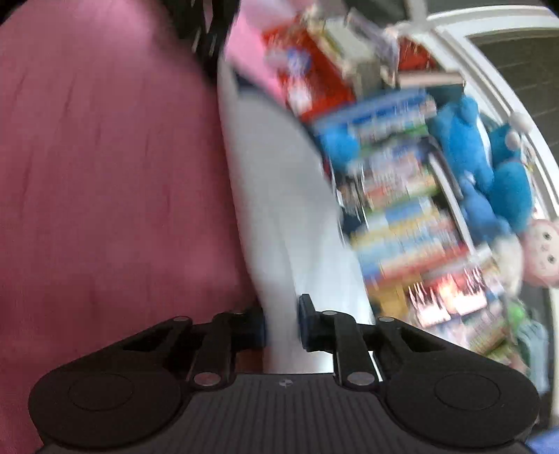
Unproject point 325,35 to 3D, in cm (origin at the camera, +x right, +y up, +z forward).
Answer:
(8.8, 46.0, 44.7)

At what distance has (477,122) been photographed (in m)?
0.369

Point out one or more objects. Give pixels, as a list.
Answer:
- white fabric [275,217]

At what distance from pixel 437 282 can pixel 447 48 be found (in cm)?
75.8

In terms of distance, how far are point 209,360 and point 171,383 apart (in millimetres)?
14

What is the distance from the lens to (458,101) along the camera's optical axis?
380mm

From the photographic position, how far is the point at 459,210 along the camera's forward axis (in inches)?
15.23

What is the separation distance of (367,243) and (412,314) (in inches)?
5.90

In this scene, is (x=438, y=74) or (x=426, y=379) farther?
(x=438, y=74)

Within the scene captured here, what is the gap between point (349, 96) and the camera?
17.14 inches

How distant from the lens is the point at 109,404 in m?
0.038

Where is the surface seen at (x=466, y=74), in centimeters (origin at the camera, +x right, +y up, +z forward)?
(53.7, 49.5, 51.5)

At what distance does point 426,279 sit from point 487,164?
0.846 feet

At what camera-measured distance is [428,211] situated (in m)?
0.416

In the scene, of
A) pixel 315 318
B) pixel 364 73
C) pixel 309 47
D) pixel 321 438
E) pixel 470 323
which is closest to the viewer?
pixel 321 438

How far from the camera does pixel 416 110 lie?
399mm

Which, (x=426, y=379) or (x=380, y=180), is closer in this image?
(x=426, y=379)

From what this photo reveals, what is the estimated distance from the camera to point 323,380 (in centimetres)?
5.7
